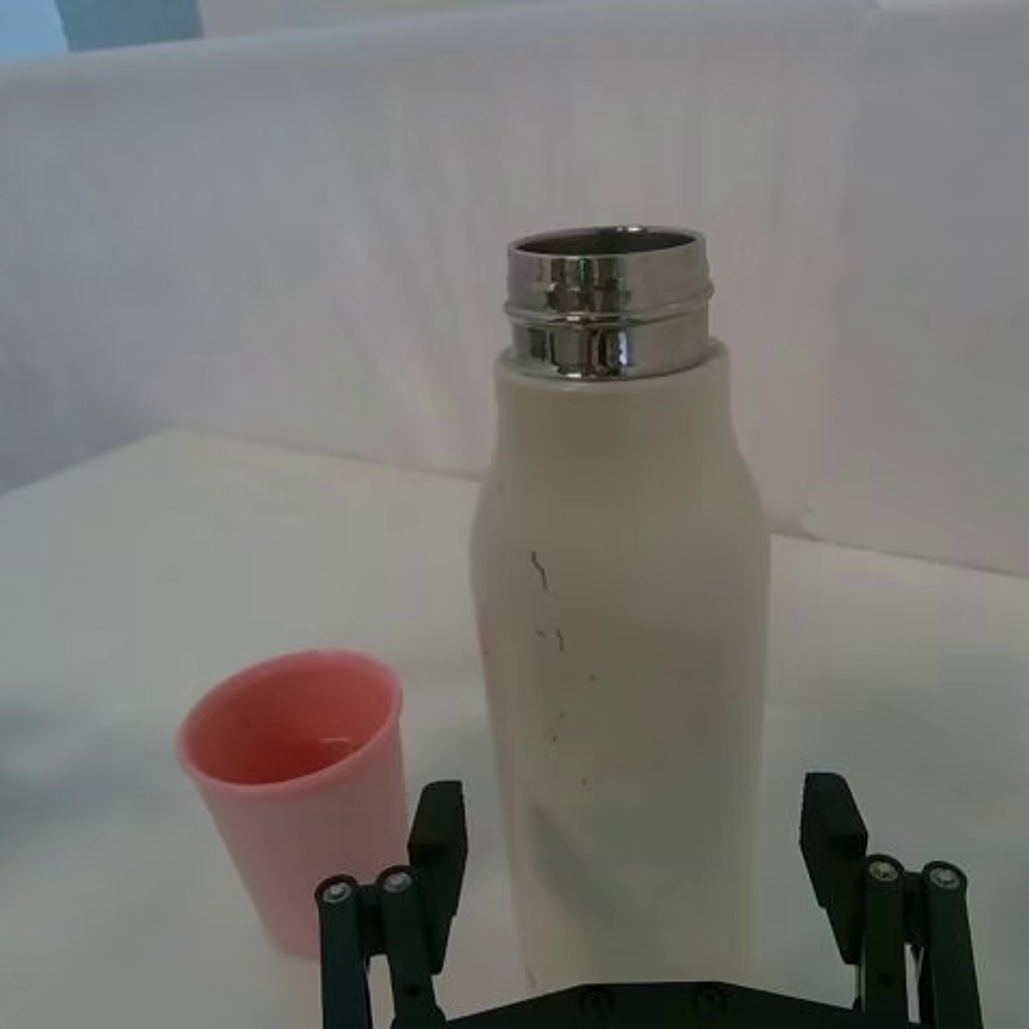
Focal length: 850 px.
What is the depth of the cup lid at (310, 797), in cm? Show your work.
Actual size ≈ 5.7 cm
Edges: (225, 841), (401, 751)
Apparent size = √((401 − 225)² + (841 − 751)²) = 198 px
Depth = focal length × actual size ÷ apparent size = 850 × 5.7 ÷ 198 = 24.5 cm
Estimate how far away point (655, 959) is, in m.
0.212
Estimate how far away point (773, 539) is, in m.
0.531
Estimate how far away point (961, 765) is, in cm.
34.8
